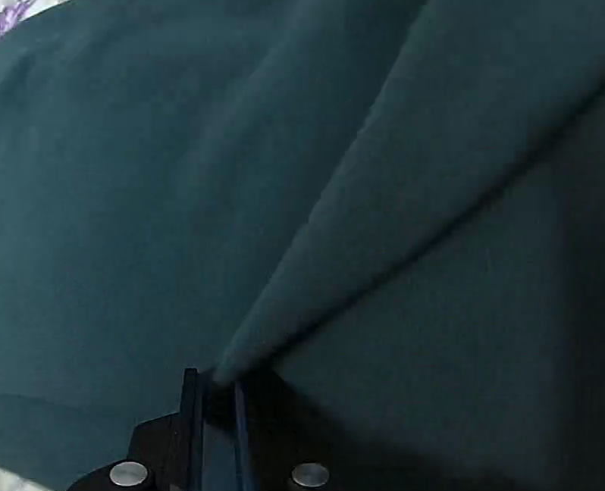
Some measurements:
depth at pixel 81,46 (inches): 6
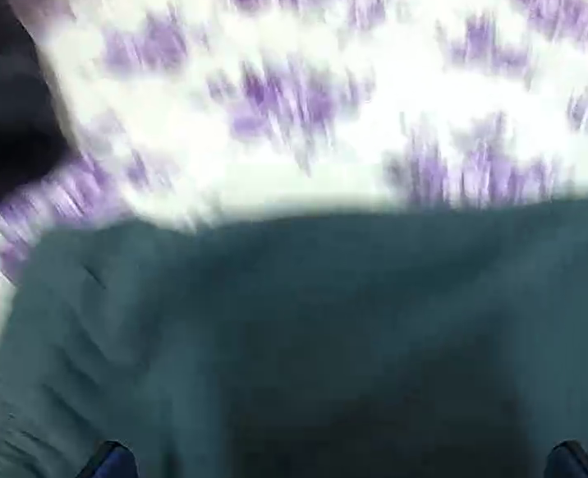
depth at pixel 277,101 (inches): 8
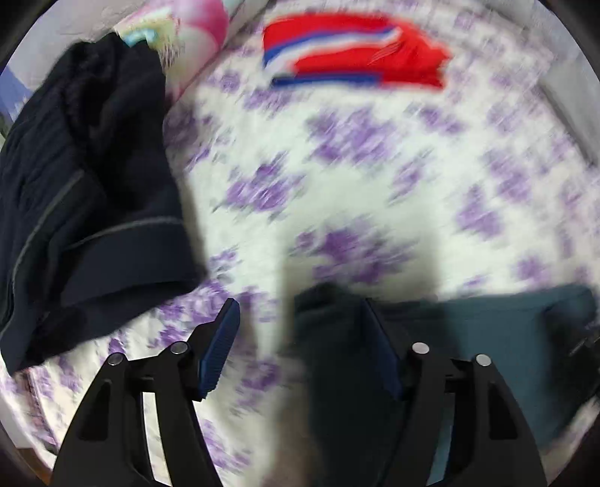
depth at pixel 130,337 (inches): 4
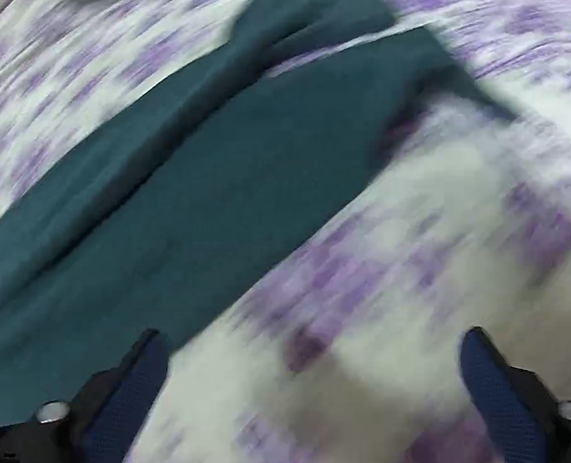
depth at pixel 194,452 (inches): 6
